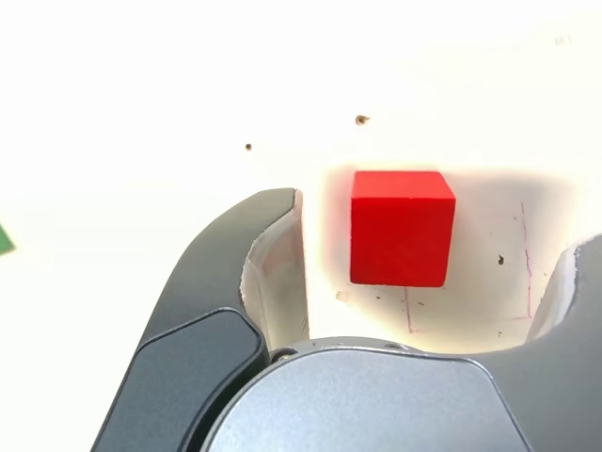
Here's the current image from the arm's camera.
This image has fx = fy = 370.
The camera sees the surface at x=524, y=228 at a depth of 0.174 m.
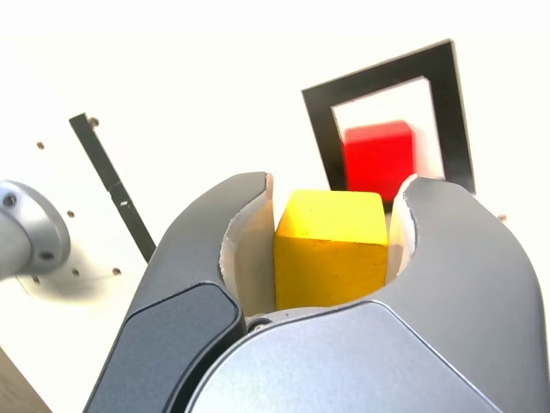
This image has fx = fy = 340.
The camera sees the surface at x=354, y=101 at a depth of 0.227 m.
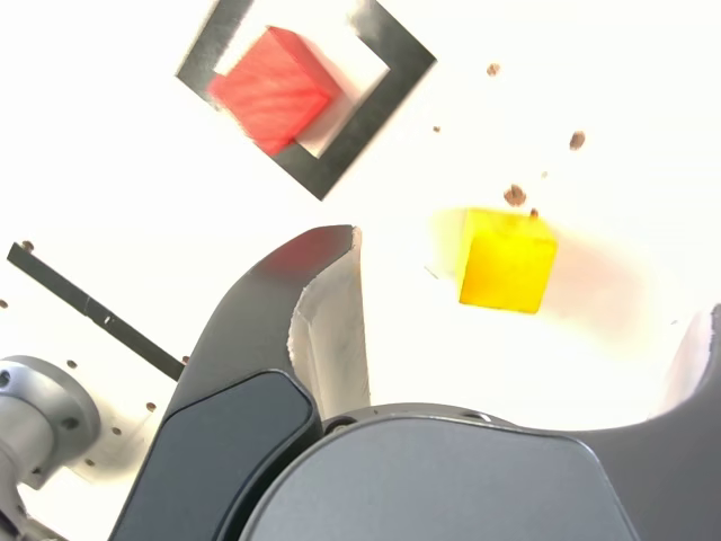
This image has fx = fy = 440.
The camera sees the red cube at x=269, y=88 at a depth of 0.196 m.
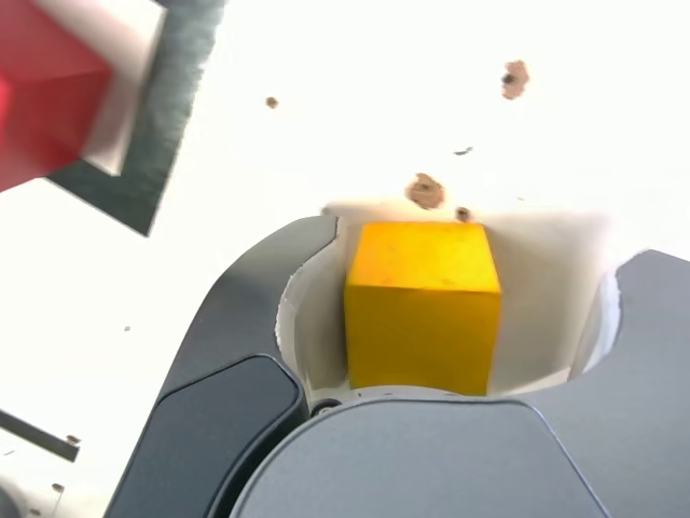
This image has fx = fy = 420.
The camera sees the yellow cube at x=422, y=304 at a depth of 0.108 m.
